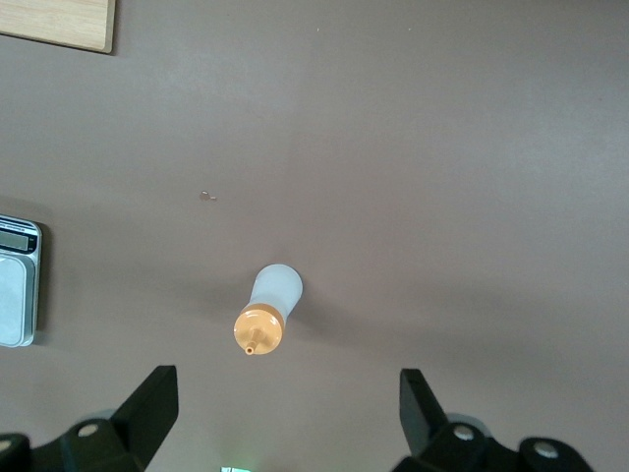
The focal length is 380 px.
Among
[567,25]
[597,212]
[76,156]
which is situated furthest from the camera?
[76,156]

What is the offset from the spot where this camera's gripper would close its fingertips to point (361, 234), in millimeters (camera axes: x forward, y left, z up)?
(381, -74, 64)

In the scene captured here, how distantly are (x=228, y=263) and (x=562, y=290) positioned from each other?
1.590 feet

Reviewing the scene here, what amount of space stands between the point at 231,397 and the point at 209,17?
22.18 inches

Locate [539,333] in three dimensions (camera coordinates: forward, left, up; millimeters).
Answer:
(552, -325, -141)

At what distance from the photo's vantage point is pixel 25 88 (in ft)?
1.777

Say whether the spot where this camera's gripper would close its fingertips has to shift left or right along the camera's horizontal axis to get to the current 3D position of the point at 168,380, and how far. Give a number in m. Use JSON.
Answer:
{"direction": "left", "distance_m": 0.045}

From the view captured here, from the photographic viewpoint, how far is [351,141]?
52.2 cm

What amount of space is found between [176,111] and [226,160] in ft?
0.319

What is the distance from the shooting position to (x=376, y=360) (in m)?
0.579

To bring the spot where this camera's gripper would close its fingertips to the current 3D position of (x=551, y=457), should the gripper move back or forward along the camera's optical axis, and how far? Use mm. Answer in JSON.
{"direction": "back", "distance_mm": 72}

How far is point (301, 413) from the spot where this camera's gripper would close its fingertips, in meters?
0.495

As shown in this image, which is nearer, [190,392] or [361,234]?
[361,234]

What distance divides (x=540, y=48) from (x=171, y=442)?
0.805 meters

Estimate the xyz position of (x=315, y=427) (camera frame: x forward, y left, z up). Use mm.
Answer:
(609, 2, -305)

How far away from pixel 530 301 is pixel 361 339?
0.250 metres

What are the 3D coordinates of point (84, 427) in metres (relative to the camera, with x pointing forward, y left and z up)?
(0.107, 0.066, -0.054)

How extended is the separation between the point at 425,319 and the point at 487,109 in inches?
11.96

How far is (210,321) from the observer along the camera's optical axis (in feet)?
1.928

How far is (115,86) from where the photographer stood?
532 mm

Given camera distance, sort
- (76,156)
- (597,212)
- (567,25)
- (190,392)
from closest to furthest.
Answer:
(567,25) < (597,212) < (76,156) < (190,392)

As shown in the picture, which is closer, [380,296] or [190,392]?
[380,296]

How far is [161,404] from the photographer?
0.135 metres

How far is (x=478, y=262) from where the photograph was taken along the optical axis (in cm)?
54.0

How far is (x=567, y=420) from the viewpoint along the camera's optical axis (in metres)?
0.574

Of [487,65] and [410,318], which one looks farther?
[410,318]

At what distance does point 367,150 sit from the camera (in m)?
0.523
